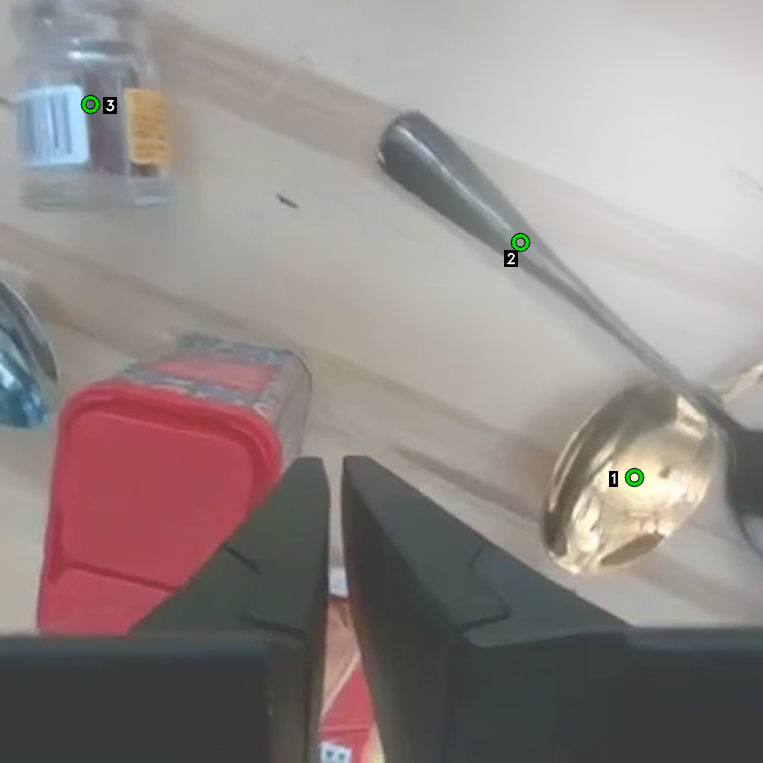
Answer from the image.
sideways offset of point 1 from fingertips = right by 8.6 cm
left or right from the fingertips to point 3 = left
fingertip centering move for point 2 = right by 5.8 cm / up by 2.3 cm
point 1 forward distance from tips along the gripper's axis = 7.2 cm
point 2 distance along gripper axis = 10.4 cm
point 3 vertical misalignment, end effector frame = up by 5.9 cm
